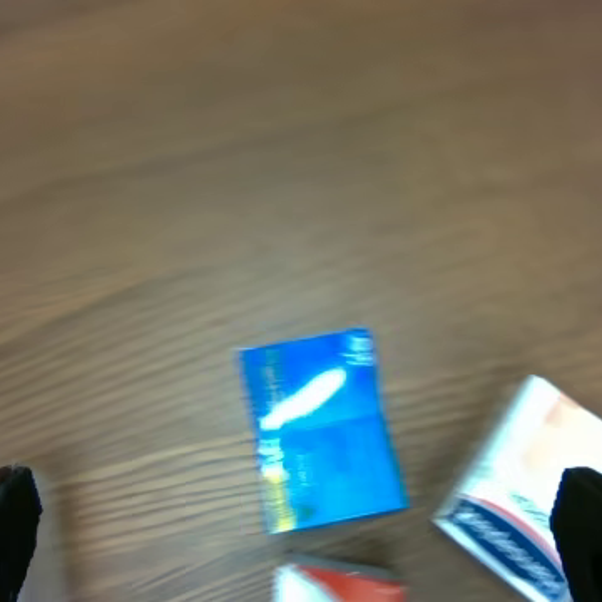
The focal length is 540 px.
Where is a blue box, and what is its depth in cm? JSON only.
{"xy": [323, 450], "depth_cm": 32.6}
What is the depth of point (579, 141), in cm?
40.1
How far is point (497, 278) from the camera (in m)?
0.378
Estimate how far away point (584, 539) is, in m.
0.084
